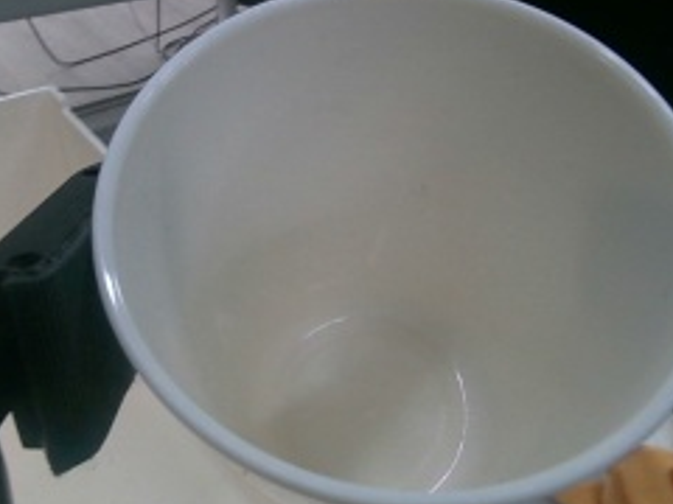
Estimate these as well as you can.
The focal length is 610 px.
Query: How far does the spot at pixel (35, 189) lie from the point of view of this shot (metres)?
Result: ~0.307m
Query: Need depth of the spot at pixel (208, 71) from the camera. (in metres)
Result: ~0.089m
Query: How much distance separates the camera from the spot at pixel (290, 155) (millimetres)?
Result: ~110mm
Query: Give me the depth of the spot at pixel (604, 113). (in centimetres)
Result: ~8.9cm
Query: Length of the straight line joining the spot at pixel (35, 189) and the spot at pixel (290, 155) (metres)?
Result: ~0.245m
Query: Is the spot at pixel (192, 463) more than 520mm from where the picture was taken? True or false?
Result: false
